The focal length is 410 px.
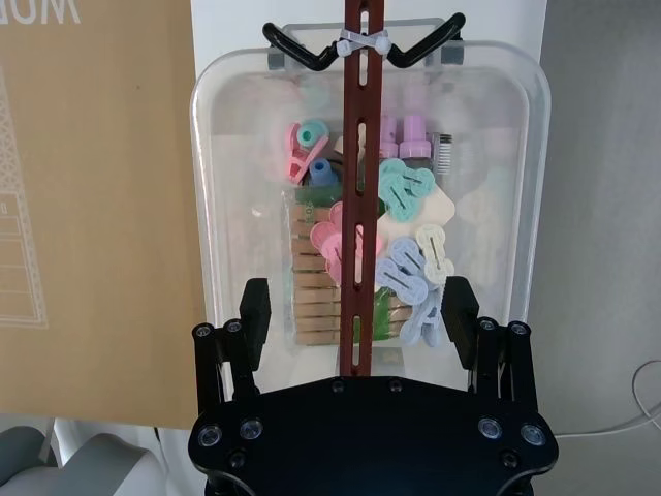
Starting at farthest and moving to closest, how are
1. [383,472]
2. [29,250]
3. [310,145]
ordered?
[29,250]
[310,145]
[383,472]

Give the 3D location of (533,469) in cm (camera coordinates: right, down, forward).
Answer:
(5.1, 5.5, 9.9)

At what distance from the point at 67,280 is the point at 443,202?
439 mm

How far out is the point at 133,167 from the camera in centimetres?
43.9

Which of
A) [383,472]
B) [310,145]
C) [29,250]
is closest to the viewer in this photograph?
[383,472]

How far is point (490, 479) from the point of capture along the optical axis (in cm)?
9.7

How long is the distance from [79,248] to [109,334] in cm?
11.1

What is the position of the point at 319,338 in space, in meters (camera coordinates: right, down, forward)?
(-0.008, 0.084, 0.379)

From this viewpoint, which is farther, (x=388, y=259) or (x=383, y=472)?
(x=388, y=259)

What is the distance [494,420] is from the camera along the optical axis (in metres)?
0.112

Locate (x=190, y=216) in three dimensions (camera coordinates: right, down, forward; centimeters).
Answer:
(-15.2, -3.5, 44.7)

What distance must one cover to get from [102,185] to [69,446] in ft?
1.637

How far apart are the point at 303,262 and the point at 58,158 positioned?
1.007 ft

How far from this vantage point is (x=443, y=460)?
10.2cm

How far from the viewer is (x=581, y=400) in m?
1.029

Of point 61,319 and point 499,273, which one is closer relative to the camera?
point 499,273

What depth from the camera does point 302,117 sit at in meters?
0.360

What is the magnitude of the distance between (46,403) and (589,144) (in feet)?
3.523

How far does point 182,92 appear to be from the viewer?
413 millimetres

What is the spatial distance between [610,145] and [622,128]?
0.123ft

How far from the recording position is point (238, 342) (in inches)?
5.92

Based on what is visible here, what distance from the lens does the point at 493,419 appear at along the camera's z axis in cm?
11.2

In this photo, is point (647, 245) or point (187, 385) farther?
point (647, 245)
